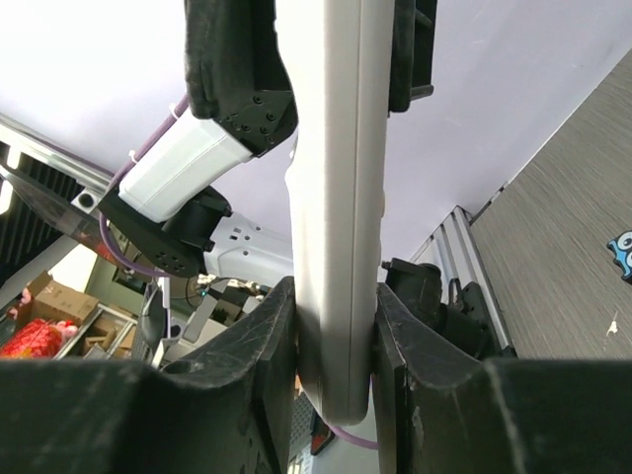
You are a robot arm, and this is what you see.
Which is the far one, point x=501, y=87 or point x=74, y=334? Use a full sentence. -> Checking point x=501, y=87 against point x=74, y=334, the farther from the camera turns out to be point x=74, y=334.
Check the photo: how much farther is point x=68, y=285 than point x=454, y=119, in centimetres? Use a full sentence. -> Subtracting the depth of point x=454, y=119 from that of point x=68, y=285 gives 317.4 cm.
distance camera point x=609, y=32
Give it in centimetres. Use a full sentence. -> The range from the camera to point x=609, y=32 is 57.3 cm.
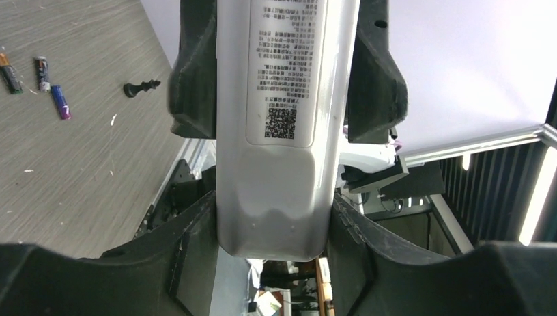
Which is the far one, point x=405, y=227 or point x=44, y=119? Use a full sentence. -> Checking point x=405, y=227 against point x=44, y=119, the farther from the camera turns out to be point x=405, y=227.
Check the photo: how much farther is point x=444, y=213 than point x=191, y=85, in centimetres? Use a full sentence. -> Subtracting the depth of point x=191, y=85 from that of point x=444, y=213 gives 448.9 cm.
distance camera point x=438, y=237
Give it in centimetres. Use a full sentence. -> The range from the camera to point x=438, y=237 is 468.2 cm.
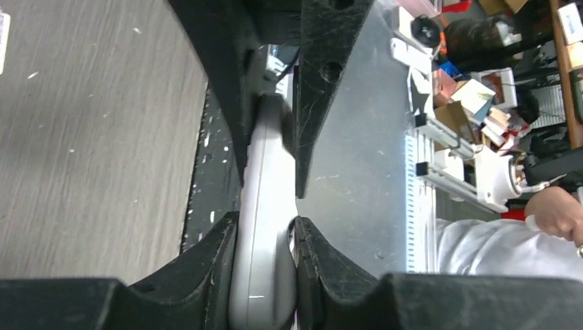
Which is the far one, point x=512, y=25 or point x=25, y=243? Use a full sentence. -> Checking point x=512, y=25 against point x=25, y=243, the farther from the camera turns out to be point x=512, y=25.
Check the photo: how much farther is point x=478, y=70 than point x=149, y=166, in centimetres? Use a full sentence. -> Subtracting the depth of point x=149, y=166 from that of point x=478, y=70 gives 276.6 cm.
distance camera point x=392, y=4
Give it in centimetres. Use a full sentence. -> The range from the camera to point x=392, y=4 is 81.8 cm.
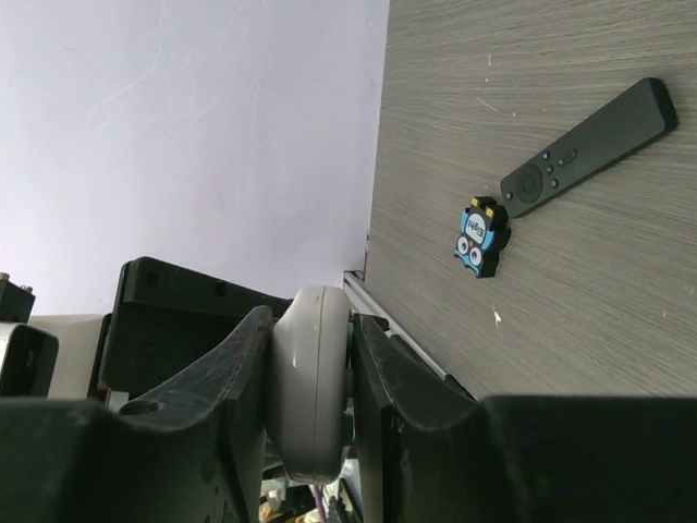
Which is the far one, point x=24, y=129 or point x=563, y=362? Use a full sentence. -> Checking point x=24, y=129 against point x=563, y=362, the farther from the camera turns out to be point x=24, y=129.
Check the photo: how much farther is point x=88, y=169 than point x=449, y=279, in centimetres? Use a full sentence. -> Subtracting the depth of point x=449, y=279 from that of point x=88, y=169 gives 11.0 cm.
distance camera point x=163, y=62
Give it in centimetres. Use a full sentence. -> The range from the camera to point x=163, y=62 is 63.8 cm.
